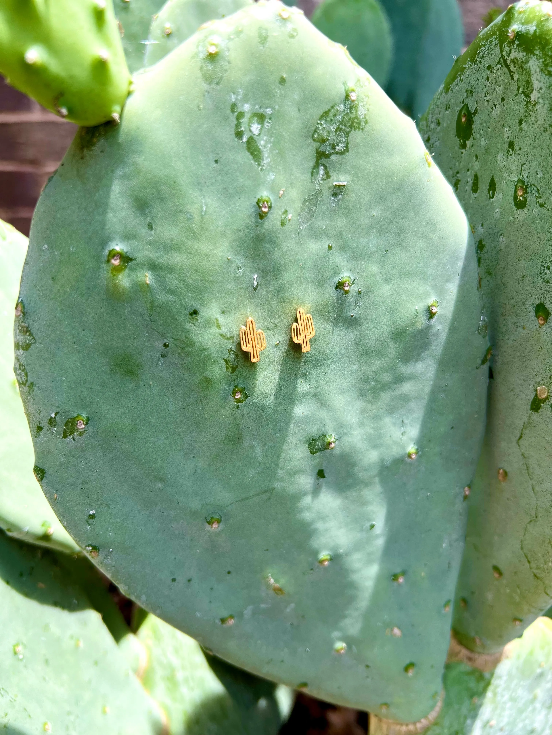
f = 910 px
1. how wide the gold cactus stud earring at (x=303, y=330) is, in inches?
0.2in.
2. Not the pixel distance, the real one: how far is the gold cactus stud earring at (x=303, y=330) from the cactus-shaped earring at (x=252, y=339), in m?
0.014m.
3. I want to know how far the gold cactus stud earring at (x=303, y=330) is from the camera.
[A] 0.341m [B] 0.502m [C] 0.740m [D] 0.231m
[D]
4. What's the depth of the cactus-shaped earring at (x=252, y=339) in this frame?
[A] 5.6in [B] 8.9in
[B]
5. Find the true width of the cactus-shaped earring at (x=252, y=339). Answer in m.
0.006m.
